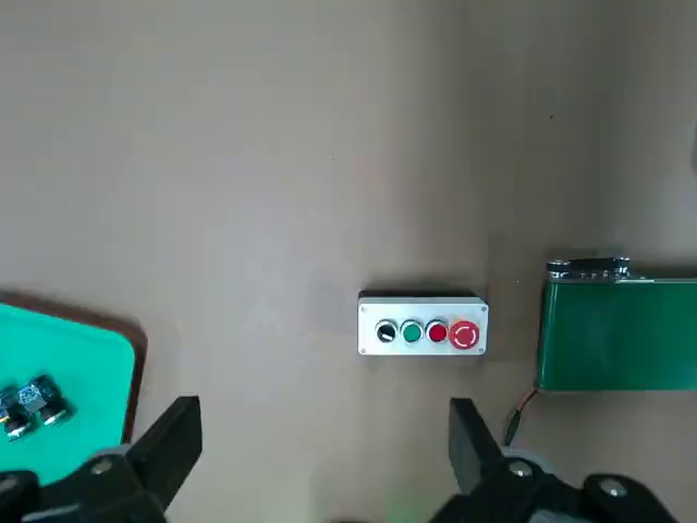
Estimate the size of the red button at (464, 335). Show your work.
True size ~ 3.6 cm
Edges: (464, 320), (464, 349)
Size in the image = 349 - 320 = 29 px
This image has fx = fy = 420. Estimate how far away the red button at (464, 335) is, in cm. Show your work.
Depth = focal length * true size / size in the image = 420 * 3.6 / 29 = 52.1 cm
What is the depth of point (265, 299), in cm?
62.2
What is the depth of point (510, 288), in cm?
61.4
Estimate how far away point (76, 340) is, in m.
0.628
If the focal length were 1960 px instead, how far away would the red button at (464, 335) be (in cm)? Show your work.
Depth = focal length * true size / size in the image = 1960 * 3.6 / 29 = 243.3 cm
